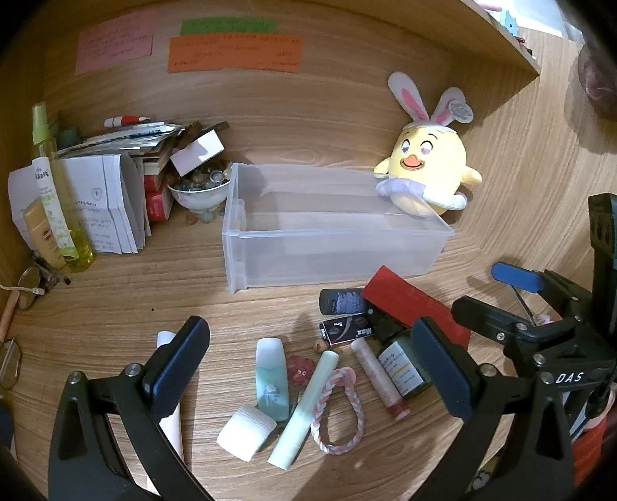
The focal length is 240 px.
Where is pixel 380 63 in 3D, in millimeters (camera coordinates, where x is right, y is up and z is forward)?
(129, 335, 327)

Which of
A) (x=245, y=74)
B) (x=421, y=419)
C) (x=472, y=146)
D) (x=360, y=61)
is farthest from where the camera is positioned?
(x=472, y=146)

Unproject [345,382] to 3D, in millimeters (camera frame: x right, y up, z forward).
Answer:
(29, -105, 171)

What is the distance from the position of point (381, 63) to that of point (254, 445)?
0.529 metres

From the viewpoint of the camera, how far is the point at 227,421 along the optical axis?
14.3 cm

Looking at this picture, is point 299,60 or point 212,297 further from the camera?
point 299,60

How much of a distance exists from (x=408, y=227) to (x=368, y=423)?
27.6cm

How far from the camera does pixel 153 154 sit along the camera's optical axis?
0.236 meters

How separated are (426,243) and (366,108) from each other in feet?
0.937

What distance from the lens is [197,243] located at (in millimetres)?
291

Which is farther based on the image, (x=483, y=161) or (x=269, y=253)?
(x=483, y=161)

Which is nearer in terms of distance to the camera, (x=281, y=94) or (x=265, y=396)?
(x=265, y=396)

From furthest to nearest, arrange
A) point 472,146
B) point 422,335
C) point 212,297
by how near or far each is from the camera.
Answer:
point 472,146 → point 212,297 → point 422,335

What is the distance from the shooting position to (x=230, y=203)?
22.5cm

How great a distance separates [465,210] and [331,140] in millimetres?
296

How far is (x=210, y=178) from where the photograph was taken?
30.9 cm

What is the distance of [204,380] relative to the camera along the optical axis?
0.543 ft

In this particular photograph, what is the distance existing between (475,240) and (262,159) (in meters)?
0.426

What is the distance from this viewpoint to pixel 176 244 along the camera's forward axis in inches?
11.14

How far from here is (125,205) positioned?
210 mm

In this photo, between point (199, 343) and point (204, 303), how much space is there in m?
0.145

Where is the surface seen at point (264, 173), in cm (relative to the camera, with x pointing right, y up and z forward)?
(-6.1, 10.7, 32.2)

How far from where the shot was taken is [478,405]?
0.047 meters
